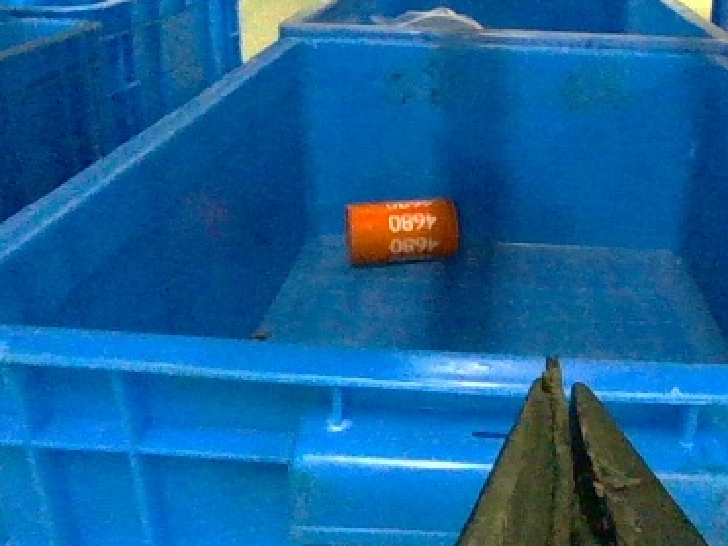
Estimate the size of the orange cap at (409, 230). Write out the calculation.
Real size ≈ 8.1 cm
Edges: (346, 236), (456, 227)
Apparent size = √((456 - 346)² + (236 - 227)²) = 110 px
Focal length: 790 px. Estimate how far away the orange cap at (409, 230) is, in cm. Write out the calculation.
Distance = focal length · real size / apparent size = 790 · 8.1 / 110 = 58.2 cm
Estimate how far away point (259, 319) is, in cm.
50.8
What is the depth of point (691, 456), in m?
0.186
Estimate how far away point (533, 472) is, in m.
0.079
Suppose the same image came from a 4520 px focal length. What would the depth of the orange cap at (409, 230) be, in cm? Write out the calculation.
Distance = focal length · real size / apparent size = 4520 · 8.1 / 110 = 332.8 cm
